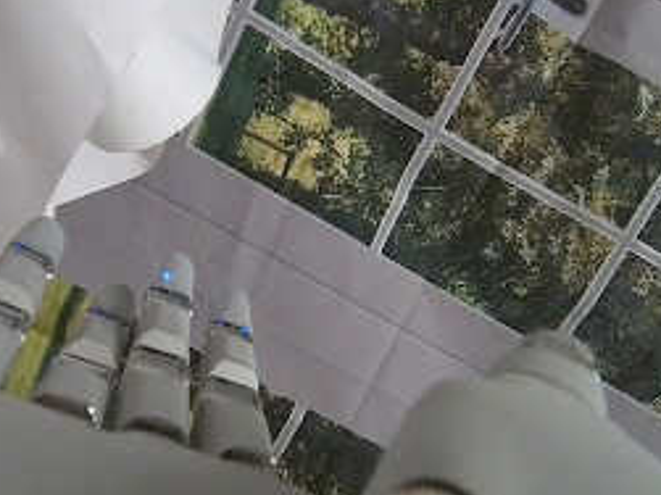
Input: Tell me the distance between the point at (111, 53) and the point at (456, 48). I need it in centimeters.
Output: Around 43.2cm.
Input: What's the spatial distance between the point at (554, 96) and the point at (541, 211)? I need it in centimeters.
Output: 9.6cm
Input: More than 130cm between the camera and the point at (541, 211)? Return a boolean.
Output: false
